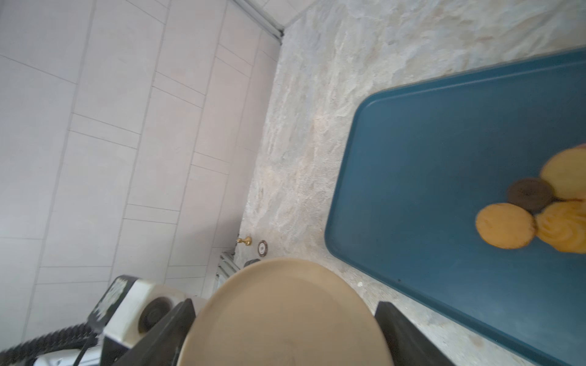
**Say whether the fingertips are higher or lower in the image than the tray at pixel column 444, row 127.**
lower

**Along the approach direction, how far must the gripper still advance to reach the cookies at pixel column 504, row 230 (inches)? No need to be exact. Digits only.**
4

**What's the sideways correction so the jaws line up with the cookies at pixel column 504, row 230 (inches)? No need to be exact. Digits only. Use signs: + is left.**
-9

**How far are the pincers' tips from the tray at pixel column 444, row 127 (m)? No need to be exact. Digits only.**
0.31

